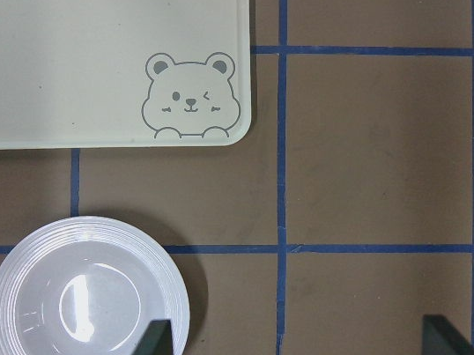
finger-to-tray at (105, 55) gap ... 431 mm
the white round plate at (79, 289) left/right of gripper ... Left
fingers to the white round plate at (79, 289) forward along the gripper's axis ... 309 mm
